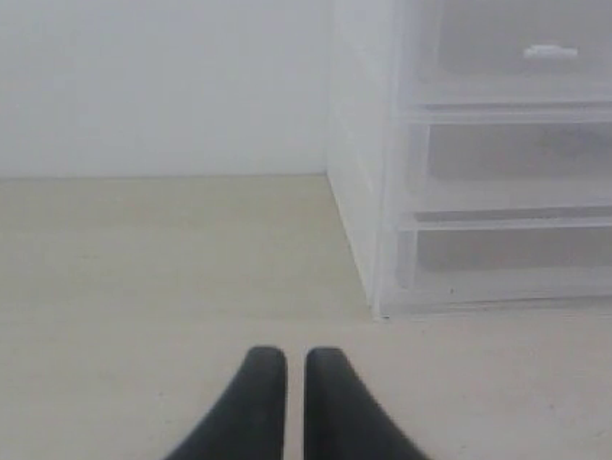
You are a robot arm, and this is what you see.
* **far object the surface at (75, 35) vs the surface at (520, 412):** the surface at (75, 35)
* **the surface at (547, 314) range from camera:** 49.3 centimetres
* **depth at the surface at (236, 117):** 65.7 centimetres
